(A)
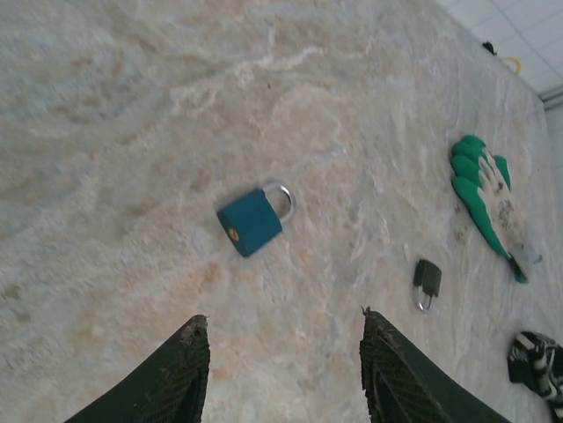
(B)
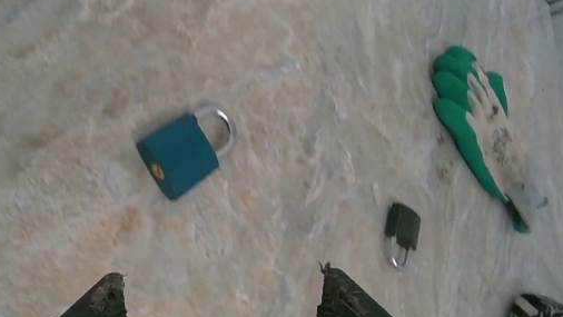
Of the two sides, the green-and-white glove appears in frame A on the right.
